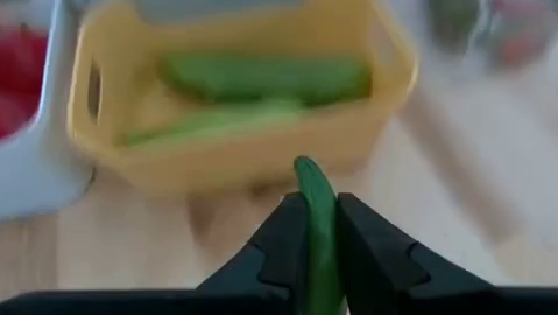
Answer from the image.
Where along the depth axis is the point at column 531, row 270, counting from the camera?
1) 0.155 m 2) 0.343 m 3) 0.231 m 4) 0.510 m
3) 0.231 m
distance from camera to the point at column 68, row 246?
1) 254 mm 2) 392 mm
1) 254 mm
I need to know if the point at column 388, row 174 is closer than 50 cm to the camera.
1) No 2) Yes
2) Yes
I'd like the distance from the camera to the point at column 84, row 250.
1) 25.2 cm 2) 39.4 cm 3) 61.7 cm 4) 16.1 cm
1) 25.2 cm
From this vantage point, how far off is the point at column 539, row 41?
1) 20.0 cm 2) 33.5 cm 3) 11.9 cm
2) 33.5 cm
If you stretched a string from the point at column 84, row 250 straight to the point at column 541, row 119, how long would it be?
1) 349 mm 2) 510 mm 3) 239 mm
1) 349 mm
